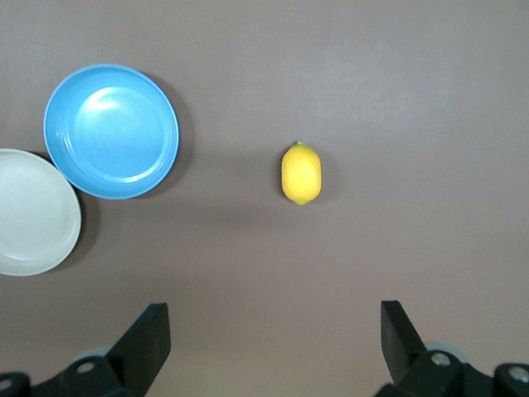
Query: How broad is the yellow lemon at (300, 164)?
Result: around 0.055 meters
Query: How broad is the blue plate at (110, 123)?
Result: around 0.194 meters
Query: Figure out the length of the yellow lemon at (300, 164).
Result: around 0.091 meters
